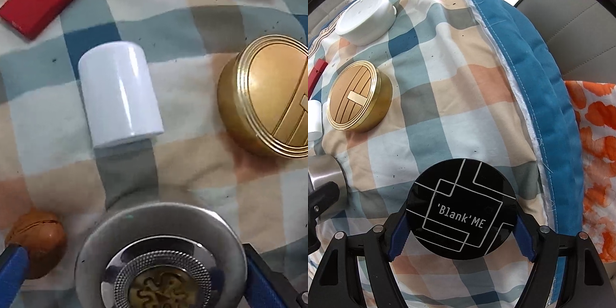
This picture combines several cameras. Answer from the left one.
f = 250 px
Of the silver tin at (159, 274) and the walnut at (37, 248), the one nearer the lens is the silver tin.
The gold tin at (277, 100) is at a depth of 10 cm.
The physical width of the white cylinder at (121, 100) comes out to 3 cm.
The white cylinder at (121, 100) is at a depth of 10 cm.
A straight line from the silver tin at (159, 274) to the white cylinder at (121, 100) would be 7 cm long.
